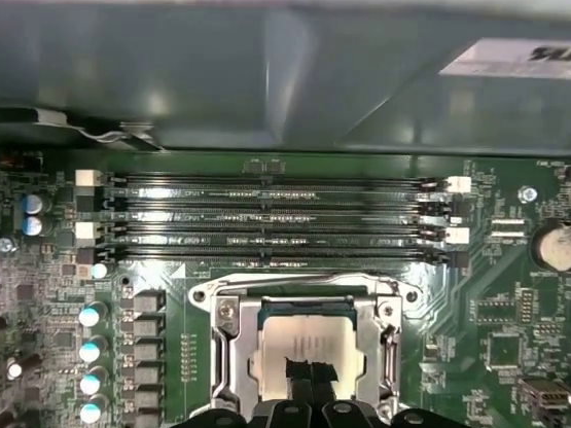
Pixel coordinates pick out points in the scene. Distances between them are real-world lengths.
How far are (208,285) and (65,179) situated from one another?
0.08 meters

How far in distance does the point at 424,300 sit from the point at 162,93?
14.3 centimetres

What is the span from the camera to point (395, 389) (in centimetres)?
18.0

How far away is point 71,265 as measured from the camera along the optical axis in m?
0.18

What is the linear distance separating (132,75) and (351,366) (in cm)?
14.4

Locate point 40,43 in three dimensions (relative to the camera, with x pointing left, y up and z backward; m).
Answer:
(0.047, 0.033, -0.078)

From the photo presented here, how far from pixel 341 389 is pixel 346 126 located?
11.4 cm

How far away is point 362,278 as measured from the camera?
181mm

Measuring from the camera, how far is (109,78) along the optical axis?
9.8 cm

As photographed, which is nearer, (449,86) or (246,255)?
(449,86)

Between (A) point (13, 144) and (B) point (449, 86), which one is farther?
(A) point (13, 144)

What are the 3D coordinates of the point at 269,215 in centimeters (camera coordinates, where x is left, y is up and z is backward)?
(0.7, -0.1, -17.9)

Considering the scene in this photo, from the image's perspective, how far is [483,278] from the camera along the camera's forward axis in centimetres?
18.7

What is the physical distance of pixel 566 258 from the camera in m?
0.18

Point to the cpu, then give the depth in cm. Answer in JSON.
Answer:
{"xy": [304, 345], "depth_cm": 17.5}

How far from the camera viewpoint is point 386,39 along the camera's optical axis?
0.218ft

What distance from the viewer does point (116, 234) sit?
0.17 meters
